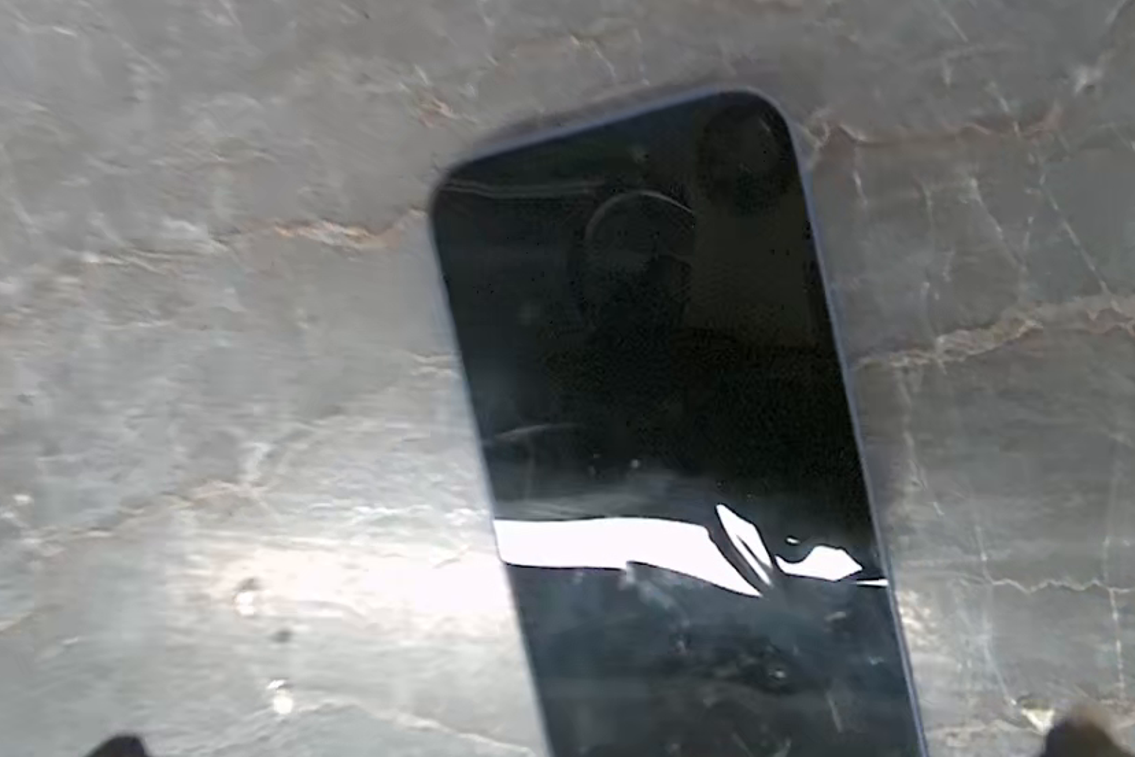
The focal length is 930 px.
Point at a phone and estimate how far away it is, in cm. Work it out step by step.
Position in the image: (686, 495)
Edges: (501, 560), (867, 481)
Span in pixels = √((867 − 501)² + (560 − 481)²) = 374 px
Actual span ≈ 7.1 cm
Distance from the camera = focal length × actual span ÷ span in pixels = 930 × 7.1 ÷ 374 = 17.7 cm
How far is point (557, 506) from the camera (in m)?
0.178
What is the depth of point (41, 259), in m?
0.198
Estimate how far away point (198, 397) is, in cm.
19.6
